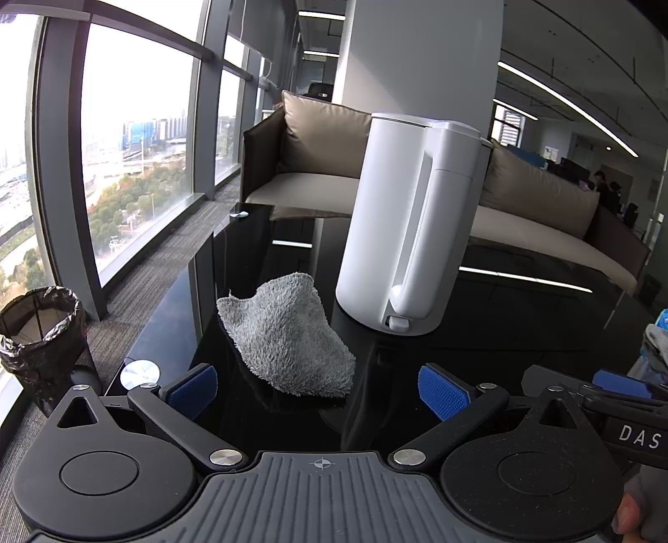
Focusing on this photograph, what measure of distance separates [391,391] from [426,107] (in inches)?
70.11

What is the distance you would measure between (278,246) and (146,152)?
1.382m

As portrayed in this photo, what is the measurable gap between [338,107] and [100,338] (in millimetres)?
1380

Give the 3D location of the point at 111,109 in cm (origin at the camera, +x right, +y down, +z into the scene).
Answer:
(-90.5, -79.1, 94.1)

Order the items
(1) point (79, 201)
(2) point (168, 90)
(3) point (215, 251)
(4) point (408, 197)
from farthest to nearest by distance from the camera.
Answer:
(2) point (168, 90) > (1) point (79, 201) > (3) point (215, 251) > (4) point (408, 197)

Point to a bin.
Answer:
[40,330]

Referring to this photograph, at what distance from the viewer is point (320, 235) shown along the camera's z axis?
0.573m

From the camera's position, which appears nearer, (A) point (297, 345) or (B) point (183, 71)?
(A) point (297, 345)

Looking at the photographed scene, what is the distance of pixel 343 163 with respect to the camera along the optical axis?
4.413 feet

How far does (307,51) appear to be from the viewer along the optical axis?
222.74 inches

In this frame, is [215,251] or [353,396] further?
[215,251]

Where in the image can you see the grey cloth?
(286, 336)

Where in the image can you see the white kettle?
(411, 222)

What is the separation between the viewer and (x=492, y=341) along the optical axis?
350 mm

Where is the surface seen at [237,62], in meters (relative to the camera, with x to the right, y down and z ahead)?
(-0.845, -2.362, 2.461)

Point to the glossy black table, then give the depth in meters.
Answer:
(522, 318), 0.408 meters

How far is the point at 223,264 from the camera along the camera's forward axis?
0.431 m

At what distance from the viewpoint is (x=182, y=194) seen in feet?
6.404

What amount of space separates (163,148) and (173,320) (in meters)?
1.705

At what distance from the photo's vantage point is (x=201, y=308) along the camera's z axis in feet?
1.098

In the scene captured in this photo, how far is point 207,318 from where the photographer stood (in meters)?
0.323
